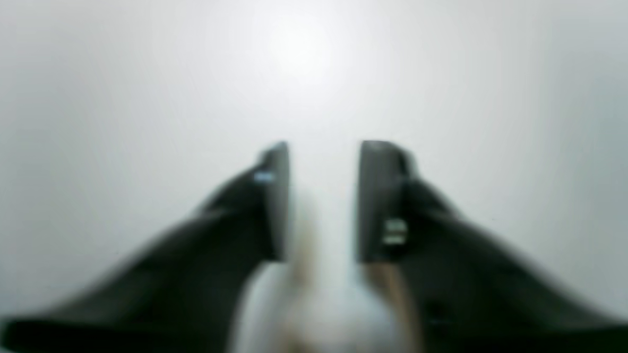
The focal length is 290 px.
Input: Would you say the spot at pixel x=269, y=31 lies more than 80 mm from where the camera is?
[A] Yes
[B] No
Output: [A]
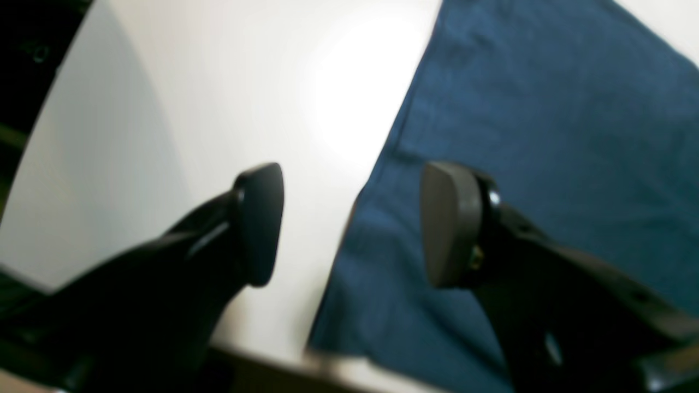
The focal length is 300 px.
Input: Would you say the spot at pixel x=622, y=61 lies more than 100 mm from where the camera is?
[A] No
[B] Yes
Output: [B]
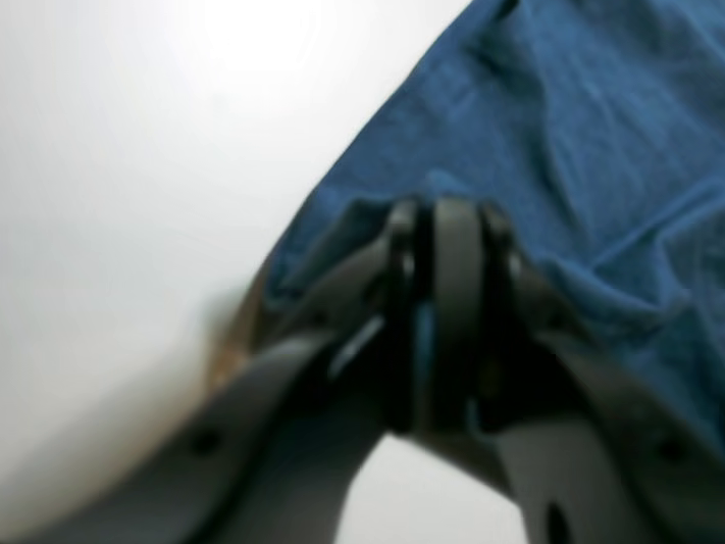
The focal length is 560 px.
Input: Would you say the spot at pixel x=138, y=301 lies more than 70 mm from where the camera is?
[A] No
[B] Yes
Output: [B]
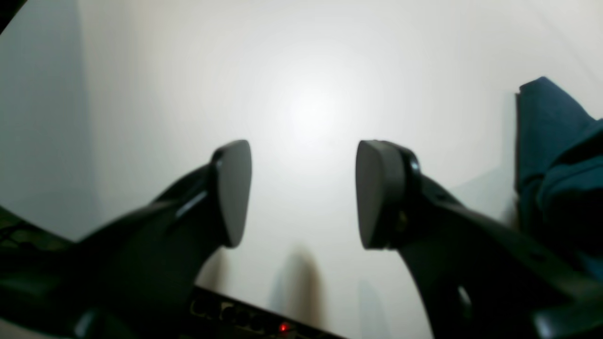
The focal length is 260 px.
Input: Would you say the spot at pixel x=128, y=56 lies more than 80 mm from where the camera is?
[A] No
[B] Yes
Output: [B]
